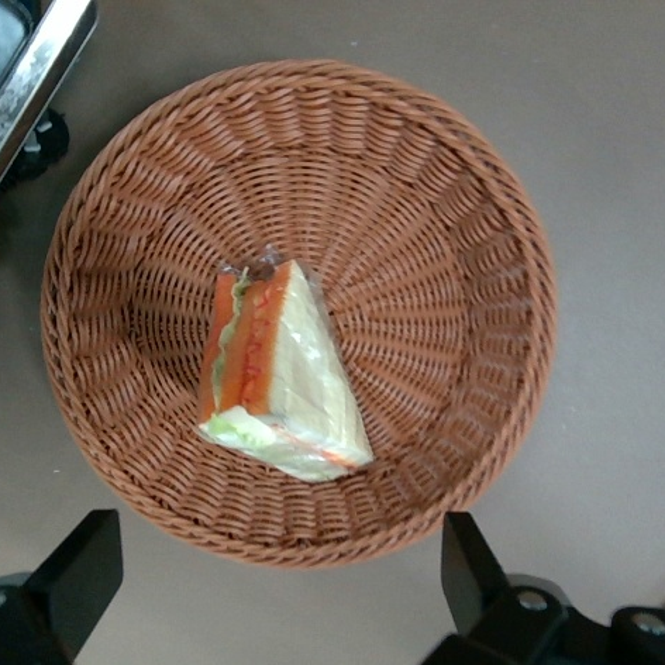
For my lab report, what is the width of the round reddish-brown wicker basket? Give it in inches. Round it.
11
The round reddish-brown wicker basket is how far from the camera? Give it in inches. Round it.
13
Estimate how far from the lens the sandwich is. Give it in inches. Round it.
10
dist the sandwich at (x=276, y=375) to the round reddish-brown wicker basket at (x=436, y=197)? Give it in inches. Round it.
6
